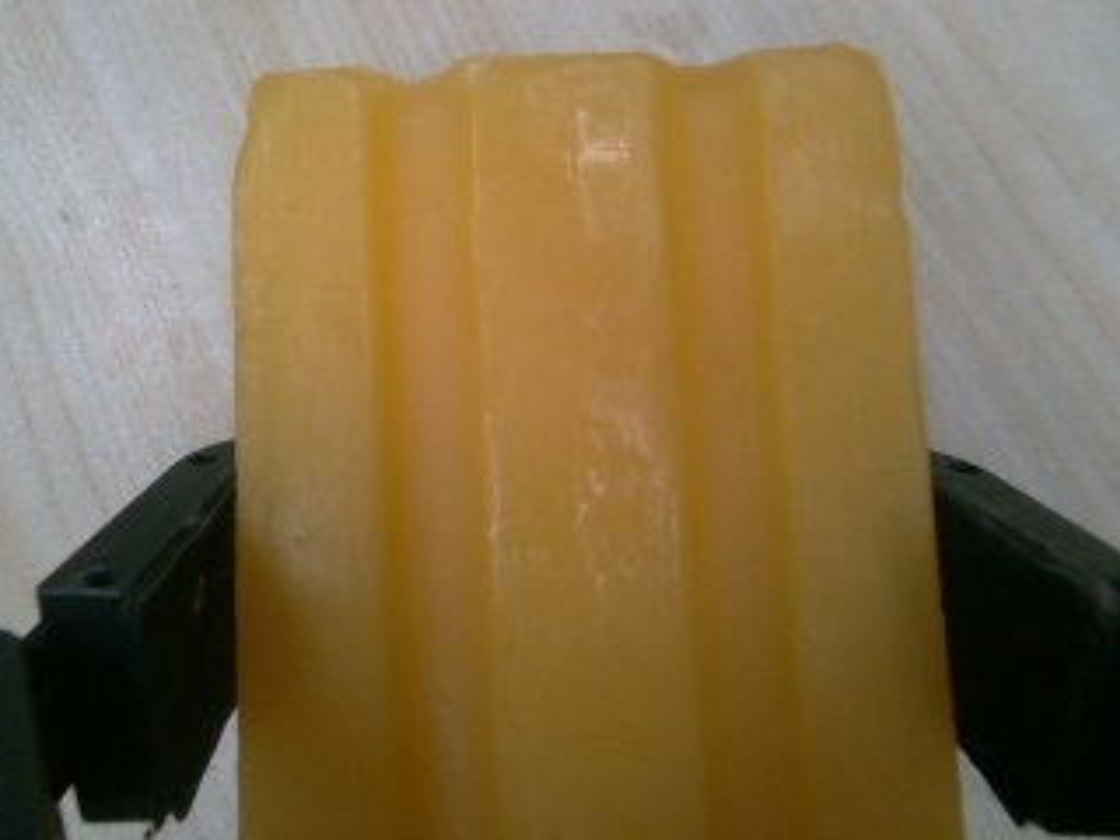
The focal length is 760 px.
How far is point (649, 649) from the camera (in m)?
0.075
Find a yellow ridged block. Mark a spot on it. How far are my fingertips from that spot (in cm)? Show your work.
Where the fingertips would meet: at (552, 463), depth ≈ 11.2 cm
Yellow ridged block: at (575, 456), depth ≈ 7.7 cm
Forward = object depth − fingertip depth = 7.7 − 11.2 = -3.5 cm
Right of the fingertips ≈ 0.0 cm
Down from the fingertips ≈ -0.3 cm
Distance = √(forward² + right² + down²) = √((-3.5)² + 0.0² + (-0.3)²) = 3.5 cm
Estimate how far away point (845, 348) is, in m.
0.079
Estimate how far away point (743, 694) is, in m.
0.078
